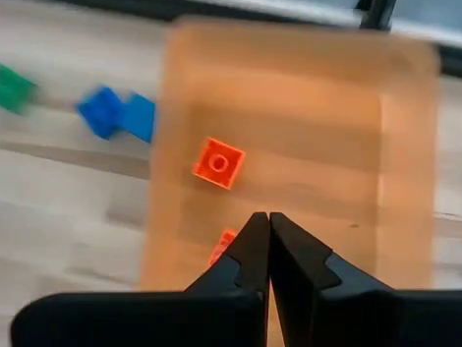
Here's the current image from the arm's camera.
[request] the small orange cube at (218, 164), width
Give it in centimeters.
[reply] 3.2 cm
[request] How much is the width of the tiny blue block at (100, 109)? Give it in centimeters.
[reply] 3.3 cm
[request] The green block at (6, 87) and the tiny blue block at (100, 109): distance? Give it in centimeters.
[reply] 8.3 cm
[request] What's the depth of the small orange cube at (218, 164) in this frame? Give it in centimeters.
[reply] 25.5 cm
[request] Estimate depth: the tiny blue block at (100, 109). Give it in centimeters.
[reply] 26.1 cm
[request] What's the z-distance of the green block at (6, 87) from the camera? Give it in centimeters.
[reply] 26.4 cm
